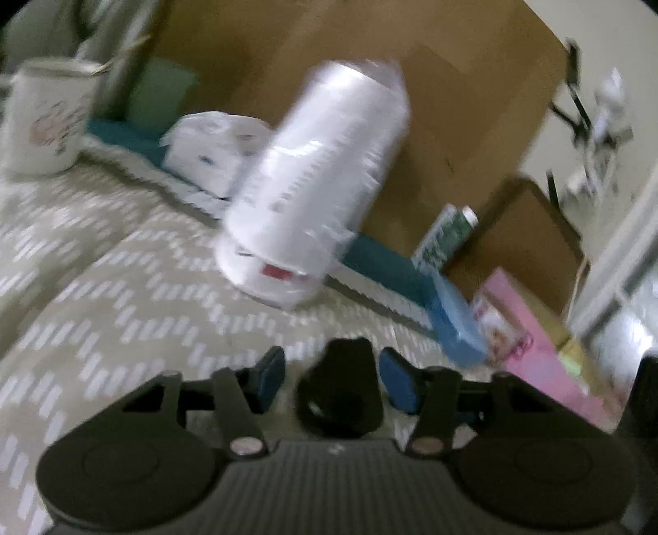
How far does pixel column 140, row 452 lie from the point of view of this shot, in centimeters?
It's 4.8 centimeters away.
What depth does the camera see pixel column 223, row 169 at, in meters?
Depth: 0.245 meters.
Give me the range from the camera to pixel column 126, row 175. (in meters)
Maybe 0.193 meters.
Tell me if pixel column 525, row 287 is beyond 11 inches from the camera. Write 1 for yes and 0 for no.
1
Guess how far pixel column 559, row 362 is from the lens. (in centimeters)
Estimated at 24.9 centimeters.
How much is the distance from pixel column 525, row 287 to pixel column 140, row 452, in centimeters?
That's roughly 64.4 centimeters.
